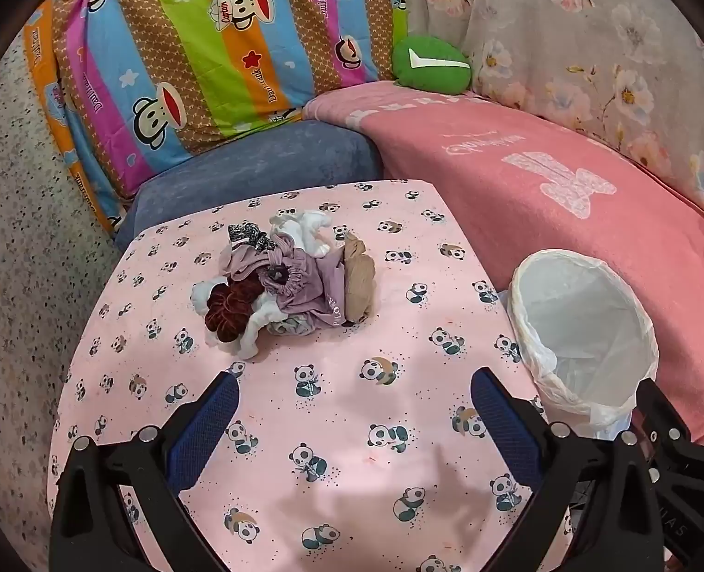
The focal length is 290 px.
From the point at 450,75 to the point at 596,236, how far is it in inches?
39.54

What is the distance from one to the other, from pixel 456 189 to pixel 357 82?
2.620 feet

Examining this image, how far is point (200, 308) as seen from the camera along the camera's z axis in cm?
29.7

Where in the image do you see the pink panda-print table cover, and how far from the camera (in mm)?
(340, 431), 229 mm

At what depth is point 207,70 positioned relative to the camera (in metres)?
0.61

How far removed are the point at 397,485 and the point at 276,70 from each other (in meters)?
1.11

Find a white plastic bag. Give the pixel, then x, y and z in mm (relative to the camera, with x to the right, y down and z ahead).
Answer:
(585, 329), at (392, 72, 355)

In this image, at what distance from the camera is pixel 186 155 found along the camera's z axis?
79.2cm

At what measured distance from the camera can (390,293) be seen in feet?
1.08

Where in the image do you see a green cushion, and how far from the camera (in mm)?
(430,64), 891 mm

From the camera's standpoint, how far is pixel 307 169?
0.70 metres

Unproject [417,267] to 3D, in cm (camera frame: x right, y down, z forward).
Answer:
(8.3, -2.4, 35.5)

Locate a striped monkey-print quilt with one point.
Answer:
(201, 57)

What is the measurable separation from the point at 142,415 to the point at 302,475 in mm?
207

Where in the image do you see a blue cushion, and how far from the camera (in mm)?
(257, 168), 667 mm

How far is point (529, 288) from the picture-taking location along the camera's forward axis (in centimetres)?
36.6

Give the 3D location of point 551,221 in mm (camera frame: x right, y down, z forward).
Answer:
(316, -103, 362)

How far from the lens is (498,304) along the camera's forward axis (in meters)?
0.30

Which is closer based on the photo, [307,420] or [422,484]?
[422,484]

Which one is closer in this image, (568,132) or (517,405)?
(517,405)

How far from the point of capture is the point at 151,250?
46.4cm
